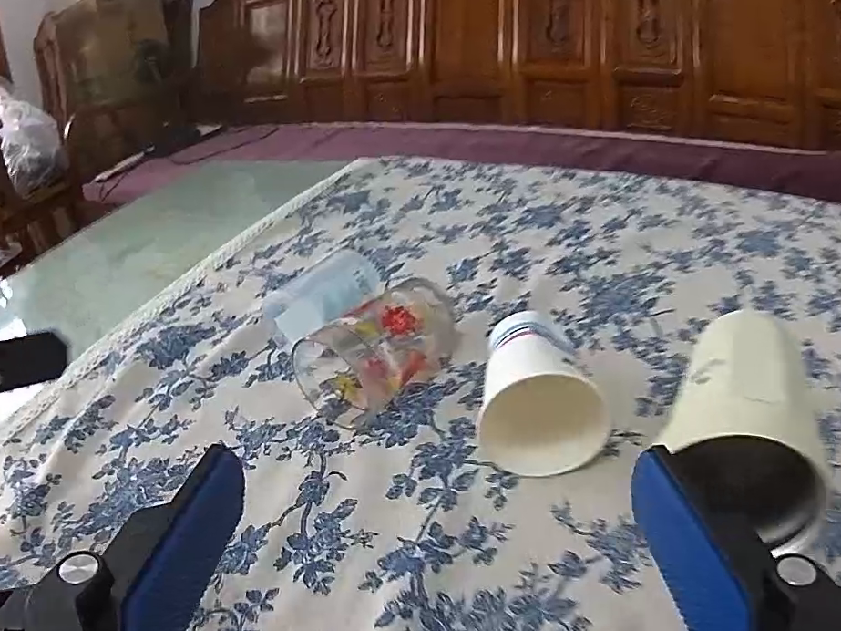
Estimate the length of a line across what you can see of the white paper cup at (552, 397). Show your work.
Actual size: about 6.6 cm
Endpoints: (483, 387), (607, 405)
Size in pixels = sqrt((607 - 483)^2 + (405 - 387)^2) = 125 px
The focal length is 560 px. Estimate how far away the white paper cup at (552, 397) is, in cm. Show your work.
Distance = focal length * actual size / size in pixels = 560 * 6.6 / 125 = 29.6 cm
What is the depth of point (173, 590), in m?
0.079
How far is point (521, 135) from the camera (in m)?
1.190
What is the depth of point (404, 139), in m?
1.292
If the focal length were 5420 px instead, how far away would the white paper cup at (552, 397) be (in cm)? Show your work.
Distance = focal length * actual size / size in pixels = 5420 * 6.6 / 125 = 286.2 cm
